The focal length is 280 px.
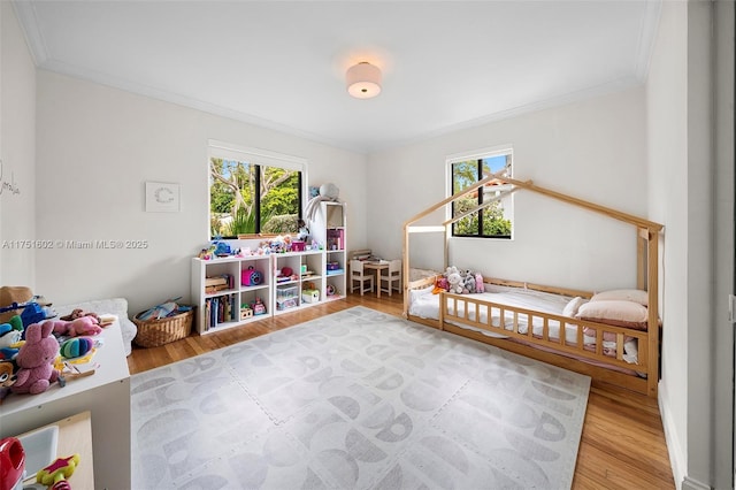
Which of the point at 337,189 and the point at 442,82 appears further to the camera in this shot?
the point at 337,189

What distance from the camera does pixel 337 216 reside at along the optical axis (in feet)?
15.1

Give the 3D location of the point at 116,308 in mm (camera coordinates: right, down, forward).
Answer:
(-2383, 605, 2656)

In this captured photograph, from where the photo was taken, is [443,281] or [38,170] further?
[443,281]

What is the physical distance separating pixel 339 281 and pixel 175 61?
3346 millimetres

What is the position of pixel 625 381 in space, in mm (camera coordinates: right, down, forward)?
(1858, 985, 2025)

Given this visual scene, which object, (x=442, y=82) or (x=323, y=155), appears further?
(x=323, y=155)

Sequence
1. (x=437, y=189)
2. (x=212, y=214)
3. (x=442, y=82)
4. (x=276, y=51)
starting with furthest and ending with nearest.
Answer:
(x=437, y=189)
(x=212, y=214)
(x=442, y=82)
(x=276, y=51)

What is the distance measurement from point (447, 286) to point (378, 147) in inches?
112

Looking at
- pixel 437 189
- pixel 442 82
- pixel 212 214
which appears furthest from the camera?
pixel 437 189

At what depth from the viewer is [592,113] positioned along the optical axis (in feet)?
9.81

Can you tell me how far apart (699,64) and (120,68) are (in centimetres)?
396

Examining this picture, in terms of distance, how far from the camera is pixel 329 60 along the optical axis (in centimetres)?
241

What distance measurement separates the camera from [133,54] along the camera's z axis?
2.34 m

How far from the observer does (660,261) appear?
1959 millimetres

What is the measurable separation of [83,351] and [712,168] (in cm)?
271

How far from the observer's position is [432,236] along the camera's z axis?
14.6ft

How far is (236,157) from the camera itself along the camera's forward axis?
3.68 metres

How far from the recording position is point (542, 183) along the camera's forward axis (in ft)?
11.0

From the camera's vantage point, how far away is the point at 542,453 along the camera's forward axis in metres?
1.45

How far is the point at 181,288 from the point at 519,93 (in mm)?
4385

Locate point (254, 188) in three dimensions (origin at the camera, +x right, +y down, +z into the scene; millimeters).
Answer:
(-1598, -803, 3951)

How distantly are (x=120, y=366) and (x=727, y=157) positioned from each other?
251 cm
